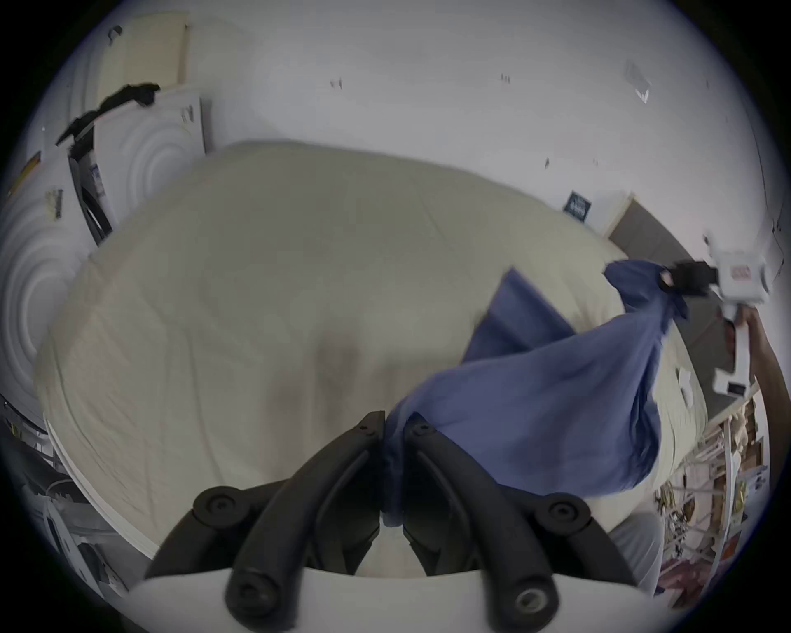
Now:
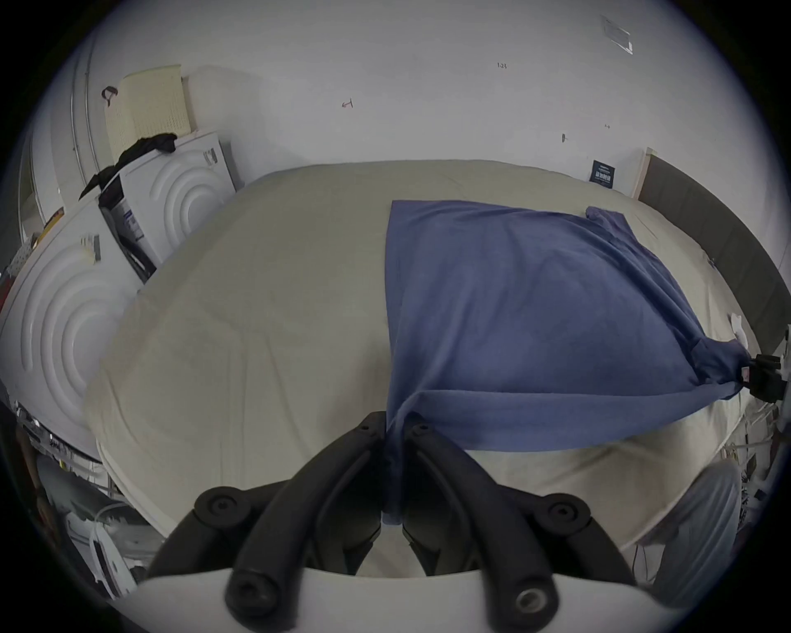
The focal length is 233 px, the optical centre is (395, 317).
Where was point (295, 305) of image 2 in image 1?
[219, 304]
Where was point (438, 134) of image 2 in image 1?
[421, 133]
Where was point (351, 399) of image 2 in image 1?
[252, 412]
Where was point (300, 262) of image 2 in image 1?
[234, 255]
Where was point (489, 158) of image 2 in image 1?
[466, 167]
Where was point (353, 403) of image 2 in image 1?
[252, 416]
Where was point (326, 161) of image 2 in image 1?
[301, 138]
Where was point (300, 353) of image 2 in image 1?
[214, 357]
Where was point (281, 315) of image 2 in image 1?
[205, 312]
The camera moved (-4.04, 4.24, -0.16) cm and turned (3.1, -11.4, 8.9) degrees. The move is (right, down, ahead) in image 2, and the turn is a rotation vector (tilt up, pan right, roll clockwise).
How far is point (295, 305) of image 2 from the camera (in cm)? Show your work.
In image 1: (219, 304)
Lens distortion: too large to triangulate
Depth ≈ 27.3 cm
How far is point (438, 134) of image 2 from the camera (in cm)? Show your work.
In image 1: (421, 133)
Lens distortion: too large to triangulate
Depth ≈ 77.9 cm
